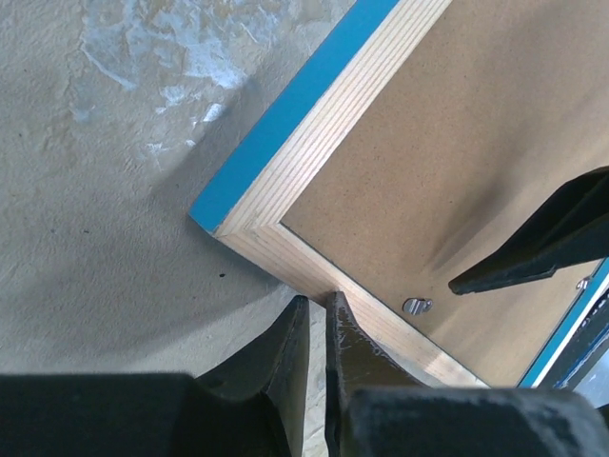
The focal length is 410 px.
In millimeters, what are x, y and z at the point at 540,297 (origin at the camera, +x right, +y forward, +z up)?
(173, 285, -51)

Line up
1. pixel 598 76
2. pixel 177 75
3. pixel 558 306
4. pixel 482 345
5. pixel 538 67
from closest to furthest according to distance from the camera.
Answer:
pixel 177 75 → pixel 538 67 → pixel 598 76 → pixel 482 345 → pixel 558 306

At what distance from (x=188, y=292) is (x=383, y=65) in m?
0.097

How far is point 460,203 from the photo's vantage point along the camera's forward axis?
0.192 m

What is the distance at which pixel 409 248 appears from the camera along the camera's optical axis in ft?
0.603

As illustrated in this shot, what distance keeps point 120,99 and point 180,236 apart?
42 mm

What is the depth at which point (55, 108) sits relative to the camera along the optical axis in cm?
10.1

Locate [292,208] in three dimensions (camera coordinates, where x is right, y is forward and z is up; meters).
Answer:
(-0.004, 0.141, 0.007)

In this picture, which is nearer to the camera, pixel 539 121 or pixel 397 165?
pixel 397 165

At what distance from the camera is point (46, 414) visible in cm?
3.3

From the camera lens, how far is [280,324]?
109mm

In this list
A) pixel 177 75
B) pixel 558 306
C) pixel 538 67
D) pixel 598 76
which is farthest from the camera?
pixel 558 306

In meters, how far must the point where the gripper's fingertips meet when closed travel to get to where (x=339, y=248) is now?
0.023

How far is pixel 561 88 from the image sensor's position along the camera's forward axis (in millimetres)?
202

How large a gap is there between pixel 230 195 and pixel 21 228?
5.2 centimetres

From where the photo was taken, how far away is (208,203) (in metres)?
0.124

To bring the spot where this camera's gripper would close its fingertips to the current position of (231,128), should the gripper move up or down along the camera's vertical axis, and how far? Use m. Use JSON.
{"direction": "up", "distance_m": 0.057}

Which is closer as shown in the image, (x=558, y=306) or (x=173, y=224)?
(x=173, y=224)

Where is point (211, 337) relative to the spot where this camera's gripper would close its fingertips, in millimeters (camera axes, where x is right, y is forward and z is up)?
(-39, 3, -13)

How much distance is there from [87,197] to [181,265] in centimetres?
3.4

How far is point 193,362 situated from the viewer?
0.495ft

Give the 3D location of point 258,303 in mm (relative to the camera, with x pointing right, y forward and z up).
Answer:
(-17, 156, -28)

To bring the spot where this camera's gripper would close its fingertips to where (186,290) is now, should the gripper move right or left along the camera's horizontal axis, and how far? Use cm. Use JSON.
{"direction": "left", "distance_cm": 4.4}

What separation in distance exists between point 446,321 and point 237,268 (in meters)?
0.135

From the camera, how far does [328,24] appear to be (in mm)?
129

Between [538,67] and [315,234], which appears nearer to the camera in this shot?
[315,234]

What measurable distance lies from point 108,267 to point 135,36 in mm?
63
